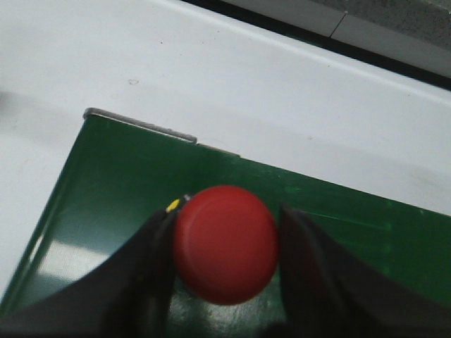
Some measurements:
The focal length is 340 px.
The red button width? Tell me briefly.

The true width of the red button is 3.5 cm.

what depth is the red button at
Tell me briefly.

From the lens, the red button is about 11.1 cm away.

